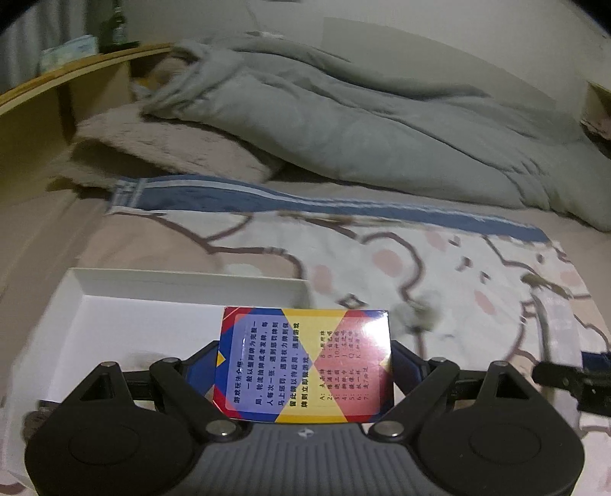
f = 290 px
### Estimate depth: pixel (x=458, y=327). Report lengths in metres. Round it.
0.35 metres

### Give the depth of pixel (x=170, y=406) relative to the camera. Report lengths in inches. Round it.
3 inches

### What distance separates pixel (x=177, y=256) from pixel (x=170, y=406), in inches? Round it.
14 inches

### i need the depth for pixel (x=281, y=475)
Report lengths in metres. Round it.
0.05 metres

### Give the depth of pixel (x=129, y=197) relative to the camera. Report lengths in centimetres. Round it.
45 centimetres

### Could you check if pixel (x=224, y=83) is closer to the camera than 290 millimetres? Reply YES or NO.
NO

